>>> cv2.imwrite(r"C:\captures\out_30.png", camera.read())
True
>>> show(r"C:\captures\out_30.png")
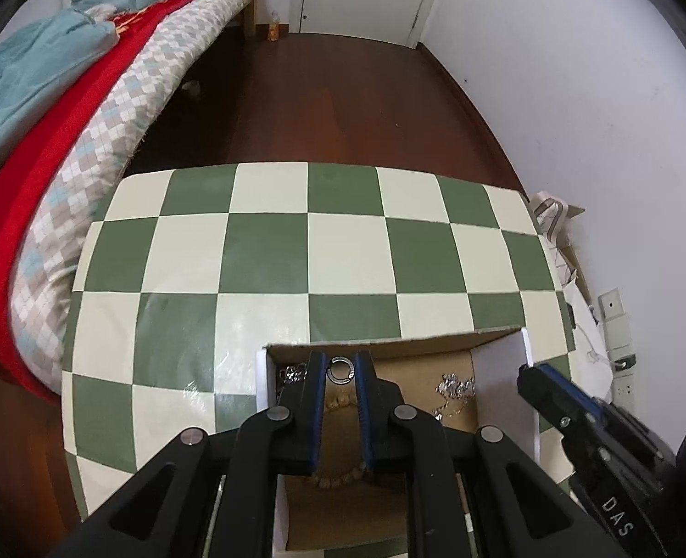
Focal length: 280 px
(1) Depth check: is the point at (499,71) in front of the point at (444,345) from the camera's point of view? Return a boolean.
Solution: false
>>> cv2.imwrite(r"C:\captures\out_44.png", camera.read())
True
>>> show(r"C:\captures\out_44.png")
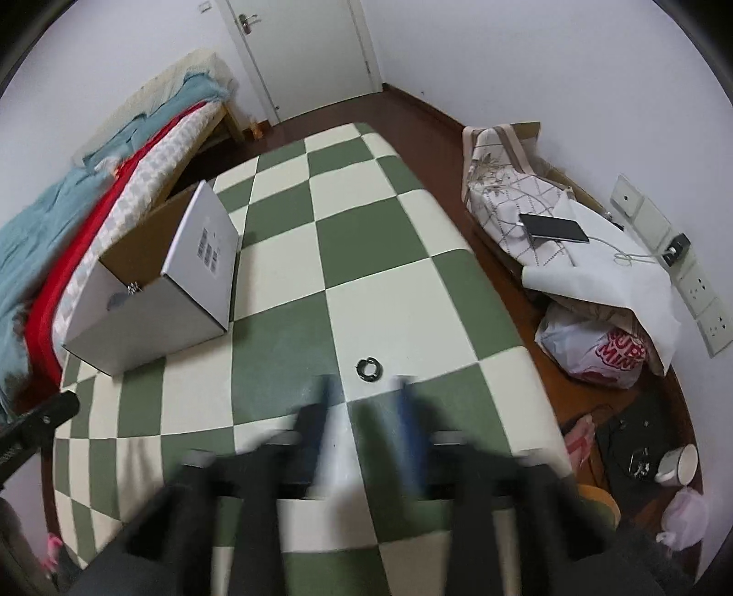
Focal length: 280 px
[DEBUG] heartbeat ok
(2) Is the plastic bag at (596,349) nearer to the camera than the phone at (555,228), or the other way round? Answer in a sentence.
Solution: The plastic bag is in front.
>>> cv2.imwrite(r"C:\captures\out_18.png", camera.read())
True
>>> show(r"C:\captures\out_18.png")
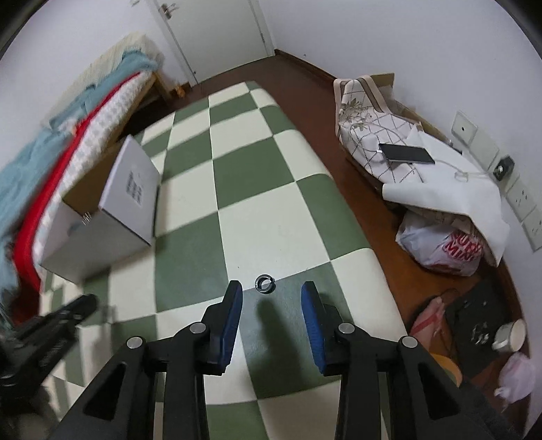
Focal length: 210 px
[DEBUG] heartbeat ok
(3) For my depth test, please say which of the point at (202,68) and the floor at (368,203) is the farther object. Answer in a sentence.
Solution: The point at (202,68) sits farther back.
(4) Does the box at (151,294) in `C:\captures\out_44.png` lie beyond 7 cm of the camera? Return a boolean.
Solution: true
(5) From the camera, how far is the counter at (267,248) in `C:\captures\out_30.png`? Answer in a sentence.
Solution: It's roughly 23.2 cm from the lens.
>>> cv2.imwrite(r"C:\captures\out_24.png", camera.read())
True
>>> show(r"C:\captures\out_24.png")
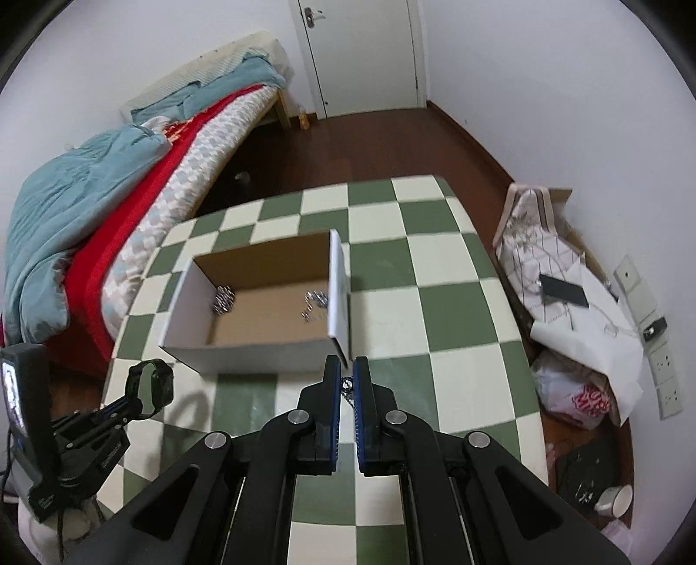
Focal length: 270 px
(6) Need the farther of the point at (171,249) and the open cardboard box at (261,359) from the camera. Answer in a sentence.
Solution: The point at (171,249) is the farther one.
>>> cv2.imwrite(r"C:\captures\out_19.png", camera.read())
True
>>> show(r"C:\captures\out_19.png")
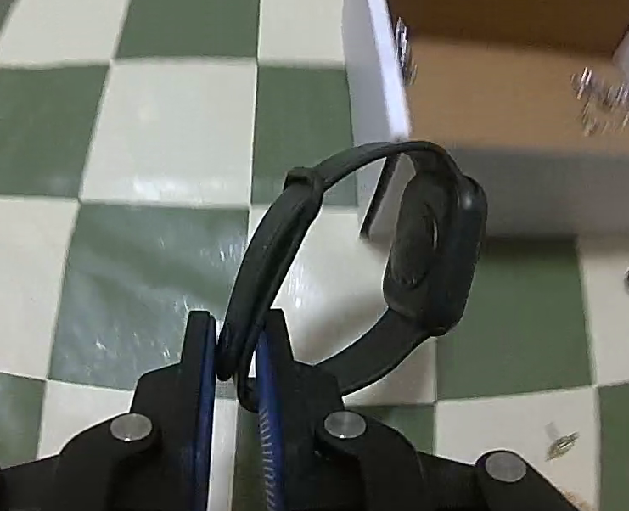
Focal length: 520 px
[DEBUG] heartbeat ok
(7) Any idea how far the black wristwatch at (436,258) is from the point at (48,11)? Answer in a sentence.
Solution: It comes to 25.9 cm.
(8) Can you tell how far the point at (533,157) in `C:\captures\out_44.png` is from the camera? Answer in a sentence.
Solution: That's 56.3 cm.
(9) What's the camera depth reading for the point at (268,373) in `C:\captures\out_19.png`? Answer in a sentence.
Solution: The depth is 9.3 cm.
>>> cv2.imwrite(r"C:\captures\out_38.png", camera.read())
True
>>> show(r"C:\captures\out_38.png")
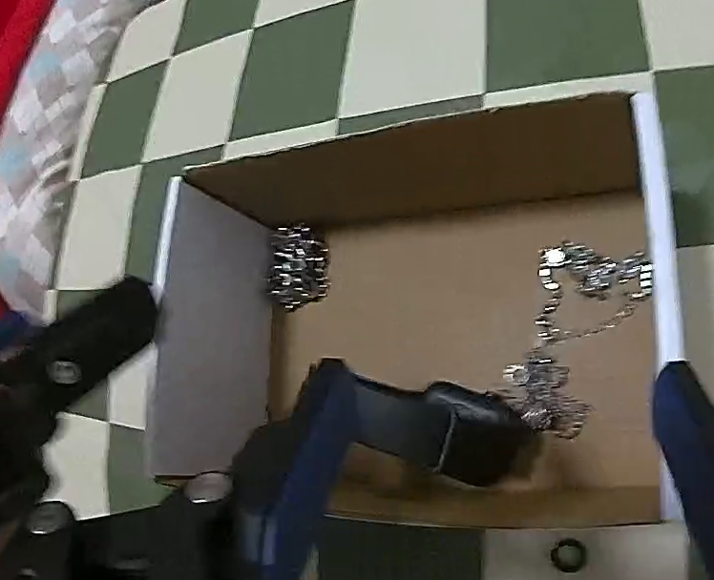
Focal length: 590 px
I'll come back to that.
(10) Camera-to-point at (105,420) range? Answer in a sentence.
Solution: That's 32.0 cm.
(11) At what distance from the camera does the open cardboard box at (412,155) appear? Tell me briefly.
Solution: Roughly 19.3 cm from the viewpoint.
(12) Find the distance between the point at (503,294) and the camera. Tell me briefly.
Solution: Roughly 21.9 cm from the viewpoint.
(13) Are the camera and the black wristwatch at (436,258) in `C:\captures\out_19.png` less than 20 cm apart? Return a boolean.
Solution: true
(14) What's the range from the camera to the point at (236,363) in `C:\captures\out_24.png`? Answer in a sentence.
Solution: That's 23.1 cm.
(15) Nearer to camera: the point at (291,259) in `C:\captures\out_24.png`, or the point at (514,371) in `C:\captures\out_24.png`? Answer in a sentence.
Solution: Pretty sure it's the point at (514,371) in `C:\captures\out_24.png`.
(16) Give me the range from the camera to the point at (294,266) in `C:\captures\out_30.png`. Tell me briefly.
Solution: Depth: 22.9 cm.
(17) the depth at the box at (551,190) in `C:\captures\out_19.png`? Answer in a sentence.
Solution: It's 17.7 cm away.
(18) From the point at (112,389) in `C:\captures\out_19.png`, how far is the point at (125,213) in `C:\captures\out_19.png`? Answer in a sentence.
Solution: It comes to 7.3 cm.
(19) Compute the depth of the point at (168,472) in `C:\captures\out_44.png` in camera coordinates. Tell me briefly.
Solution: 13.7 cm, roughly.
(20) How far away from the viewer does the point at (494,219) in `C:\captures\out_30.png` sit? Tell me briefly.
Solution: About 29.7 cm from the camera.
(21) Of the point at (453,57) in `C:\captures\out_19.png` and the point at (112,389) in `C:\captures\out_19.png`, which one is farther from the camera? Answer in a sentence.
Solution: The point at (453,57) in `C:\captures\out_19.png` is further.
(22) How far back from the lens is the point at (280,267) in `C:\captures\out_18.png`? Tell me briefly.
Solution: Estimated at 14.8 cm.
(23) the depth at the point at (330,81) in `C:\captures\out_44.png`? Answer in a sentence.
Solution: That's 157.4 cm.
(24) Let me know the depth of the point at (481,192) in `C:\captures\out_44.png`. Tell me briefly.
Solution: 53.6 cm, roughly.
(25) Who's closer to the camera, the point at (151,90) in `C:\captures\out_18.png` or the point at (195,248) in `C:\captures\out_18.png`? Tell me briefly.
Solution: Should be the point at (195,248) in `C:\captures\out_18.png`.
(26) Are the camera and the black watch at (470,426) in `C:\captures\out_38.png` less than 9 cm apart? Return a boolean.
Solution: false
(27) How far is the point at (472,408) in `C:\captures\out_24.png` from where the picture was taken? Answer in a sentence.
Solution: The depth is 20.4 cm.
